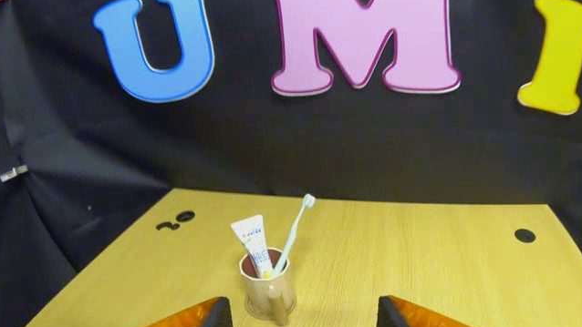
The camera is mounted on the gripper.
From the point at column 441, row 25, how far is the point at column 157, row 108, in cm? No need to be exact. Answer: ~65 centimetres
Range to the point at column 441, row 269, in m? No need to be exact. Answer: I'd say 0.49 metres.
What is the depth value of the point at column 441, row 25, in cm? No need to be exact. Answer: 42 centimetres from the camera.
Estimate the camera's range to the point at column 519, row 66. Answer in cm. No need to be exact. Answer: About 42 centimetres.
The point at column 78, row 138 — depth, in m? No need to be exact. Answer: Close to 0.75 metres.
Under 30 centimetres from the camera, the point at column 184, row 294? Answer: no
